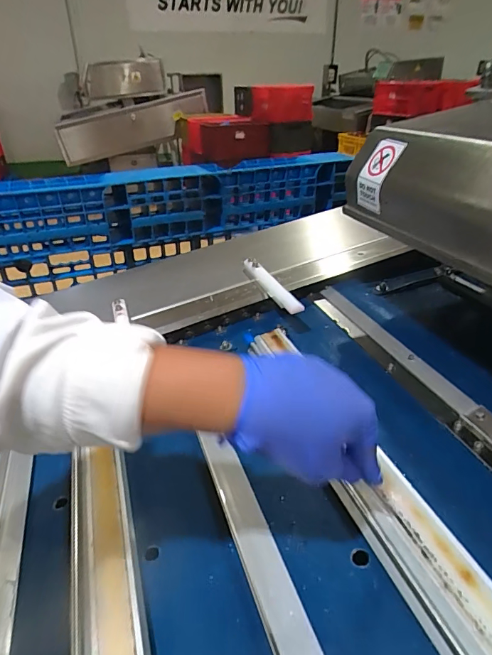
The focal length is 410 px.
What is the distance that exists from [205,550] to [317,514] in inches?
4.01

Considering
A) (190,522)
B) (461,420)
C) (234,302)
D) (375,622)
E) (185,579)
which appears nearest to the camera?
(375,622)

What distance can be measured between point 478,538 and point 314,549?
130mm

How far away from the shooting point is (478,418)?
42.1 cm

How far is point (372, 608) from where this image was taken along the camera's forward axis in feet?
0.996

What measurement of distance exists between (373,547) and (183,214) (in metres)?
0.945

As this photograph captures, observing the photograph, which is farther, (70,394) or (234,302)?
(234,302)

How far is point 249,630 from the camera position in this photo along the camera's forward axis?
0.992ft

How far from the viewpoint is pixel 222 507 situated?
1.263 feet

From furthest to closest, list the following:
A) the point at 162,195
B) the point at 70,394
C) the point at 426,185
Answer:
1. the point at 162,195
2. the point at 426,185
3. the point at 70,394

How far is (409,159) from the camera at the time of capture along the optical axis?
1.560 ft

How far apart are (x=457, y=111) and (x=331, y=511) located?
577 mm

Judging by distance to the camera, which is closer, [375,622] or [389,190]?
[375,622]

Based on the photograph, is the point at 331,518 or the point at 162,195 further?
the point at 162,195

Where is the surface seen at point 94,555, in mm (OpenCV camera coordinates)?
(-129, 194, 352)

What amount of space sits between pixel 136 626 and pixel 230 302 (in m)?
0.446

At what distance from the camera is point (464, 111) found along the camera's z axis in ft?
1.944

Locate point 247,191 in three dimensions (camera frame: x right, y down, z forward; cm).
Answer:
(0.3, -37.3, 113.7)

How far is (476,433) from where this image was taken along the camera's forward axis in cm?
41.1

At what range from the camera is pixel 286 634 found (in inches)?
11.70

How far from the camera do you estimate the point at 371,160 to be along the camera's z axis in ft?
1.717

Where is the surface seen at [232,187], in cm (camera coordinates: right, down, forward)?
(-3.5, -37.8, 111.5)

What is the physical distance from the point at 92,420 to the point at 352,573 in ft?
0.787
